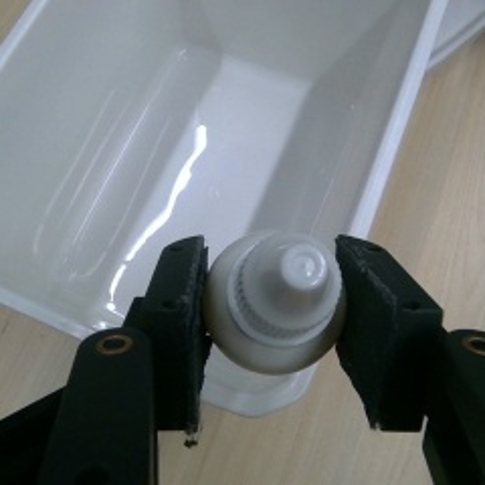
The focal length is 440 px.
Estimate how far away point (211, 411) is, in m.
0.271
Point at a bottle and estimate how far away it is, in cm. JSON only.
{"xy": [273, 304], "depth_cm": 8.1}
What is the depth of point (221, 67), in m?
0.342
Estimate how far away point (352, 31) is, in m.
0.277
